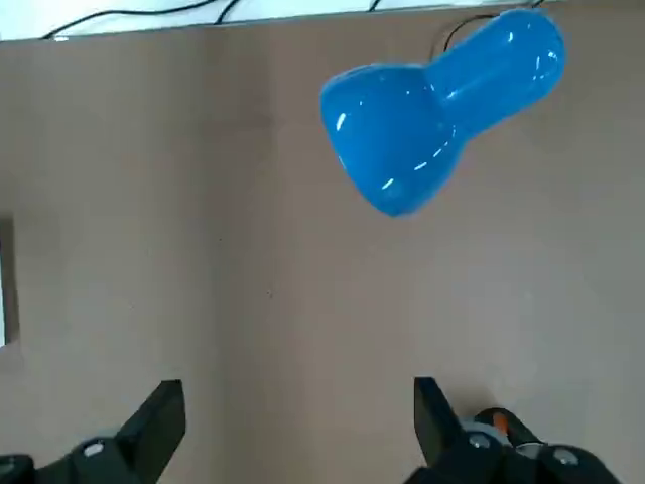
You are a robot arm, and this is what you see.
pixel x=243, y=386 depth estimate ... 21.9 inches.
pixel x=50, y=50 distance from viewpoint ... 20.9 inches.
pixel x=524, y=361 observed depth ... 22.0 inches.
estimated depth of pixel x=297, y=442 ... 22.1 inches.
camera range to pixel x=359, y=343 ... 21.9 inches.
pixel x=306, y=254 depth value ... 21.6 inches.
